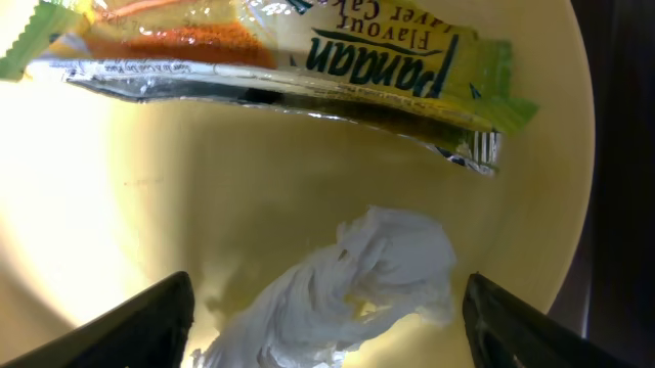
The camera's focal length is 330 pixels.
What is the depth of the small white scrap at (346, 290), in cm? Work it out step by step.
Physical size ≈ 7.4 cm
Edges: (210, 345), (452, 248)
Size in pixels = √((452 − 210)² + (345 − 248)²) = 261 px
Distance from the camera = focal length × physical size ÷ size in pixels = 330 × 7.4 ÷ 261 = 9.4 cm
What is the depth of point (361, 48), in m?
0.089
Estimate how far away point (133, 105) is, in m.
0.098
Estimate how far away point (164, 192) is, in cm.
10.1
